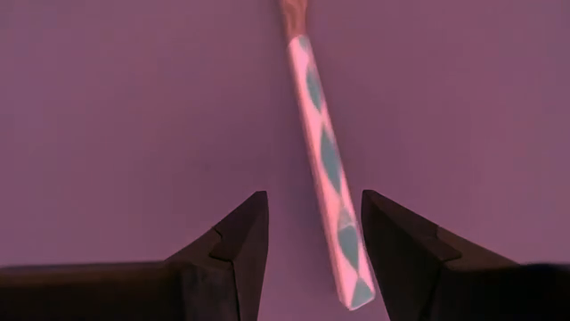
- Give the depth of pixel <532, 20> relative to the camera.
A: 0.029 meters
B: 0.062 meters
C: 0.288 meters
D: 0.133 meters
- D
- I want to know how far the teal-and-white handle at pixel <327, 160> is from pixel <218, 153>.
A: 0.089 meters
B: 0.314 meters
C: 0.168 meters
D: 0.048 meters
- D
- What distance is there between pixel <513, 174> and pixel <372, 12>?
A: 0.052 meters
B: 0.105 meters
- B
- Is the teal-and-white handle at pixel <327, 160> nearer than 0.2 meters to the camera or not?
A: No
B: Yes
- B
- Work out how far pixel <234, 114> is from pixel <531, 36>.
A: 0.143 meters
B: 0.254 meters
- A
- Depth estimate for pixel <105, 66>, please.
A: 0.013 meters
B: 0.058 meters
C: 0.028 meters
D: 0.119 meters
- D
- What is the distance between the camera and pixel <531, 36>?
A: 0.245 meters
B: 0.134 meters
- B
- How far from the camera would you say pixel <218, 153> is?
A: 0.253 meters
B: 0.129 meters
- B
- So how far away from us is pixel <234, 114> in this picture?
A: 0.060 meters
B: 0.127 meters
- B
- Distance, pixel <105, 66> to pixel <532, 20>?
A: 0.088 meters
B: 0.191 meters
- B
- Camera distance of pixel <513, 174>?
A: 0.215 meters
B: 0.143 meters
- B
